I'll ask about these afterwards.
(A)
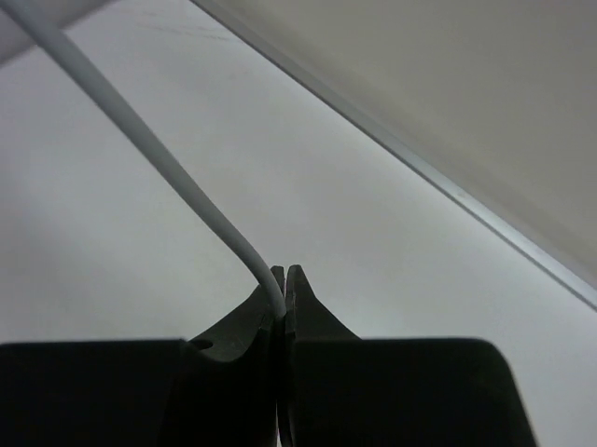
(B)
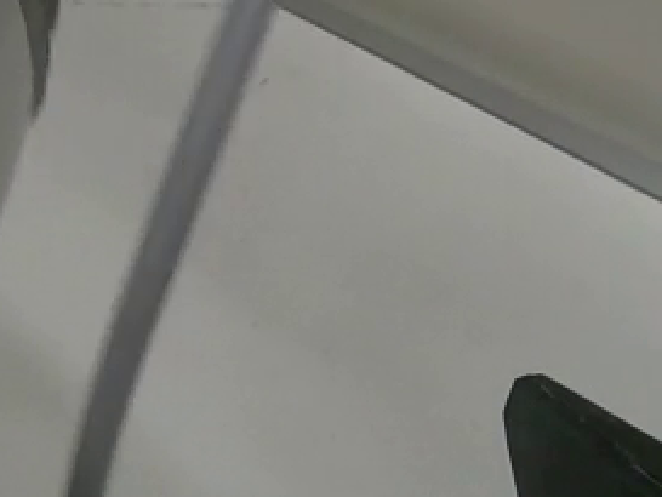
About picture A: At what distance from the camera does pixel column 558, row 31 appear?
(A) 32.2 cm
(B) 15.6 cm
A
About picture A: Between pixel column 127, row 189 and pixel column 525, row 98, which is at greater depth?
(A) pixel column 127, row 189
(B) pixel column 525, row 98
A
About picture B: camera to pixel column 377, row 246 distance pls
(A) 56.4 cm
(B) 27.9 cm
A
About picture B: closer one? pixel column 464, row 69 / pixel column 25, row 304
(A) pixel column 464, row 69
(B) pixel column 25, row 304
B
